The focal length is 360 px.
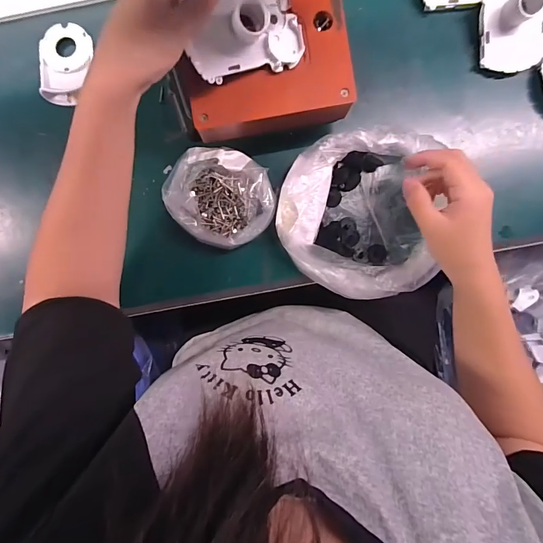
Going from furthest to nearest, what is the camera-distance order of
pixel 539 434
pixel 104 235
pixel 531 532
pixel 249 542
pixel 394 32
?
pixel 394 32, pixel 539 434, pixel 104 235, pixel 531 532, pixel 249 542

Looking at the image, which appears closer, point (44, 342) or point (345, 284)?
point (44, 342)

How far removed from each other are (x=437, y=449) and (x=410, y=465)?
0.075 ft

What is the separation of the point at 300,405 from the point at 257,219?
190 mm

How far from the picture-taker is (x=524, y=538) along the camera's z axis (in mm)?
219

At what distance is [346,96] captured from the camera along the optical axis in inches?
13.04

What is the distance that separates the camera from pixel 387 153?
1.228ft

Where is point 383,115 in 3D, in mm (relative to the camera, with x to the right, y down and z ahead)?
(130, -181, 422)

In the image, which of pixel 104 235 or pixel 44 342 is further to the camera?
pixel 104 235

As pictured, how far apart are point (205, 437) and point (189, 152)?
276 millimetres

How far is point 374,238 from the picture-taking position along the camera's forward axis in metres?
0.403

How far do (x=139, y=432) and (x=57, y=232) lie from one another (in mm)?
174

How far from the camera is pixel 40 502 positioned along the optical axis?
18.6 centimetres

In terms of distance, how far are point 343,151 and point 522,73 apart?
0.221m

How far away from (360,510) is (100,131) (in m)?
0.317

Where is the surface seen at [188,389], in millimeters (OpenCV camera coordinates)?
(-63, 90, 276)

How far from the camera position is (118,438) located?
225 mm

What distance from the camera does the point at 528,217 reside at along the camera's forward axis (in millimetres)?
405

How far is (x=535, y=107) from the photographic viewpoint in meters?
0.409

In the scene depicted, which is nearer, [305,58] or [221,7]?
[221,7]

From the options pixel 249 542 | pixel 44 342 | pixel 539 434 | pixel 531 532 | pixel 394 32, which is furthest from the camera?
pixel 394 32

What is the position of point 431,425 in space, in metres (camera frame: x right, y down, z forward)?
(0.116, 0.112, 0.272)

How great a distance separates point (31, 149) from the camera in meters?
0.405
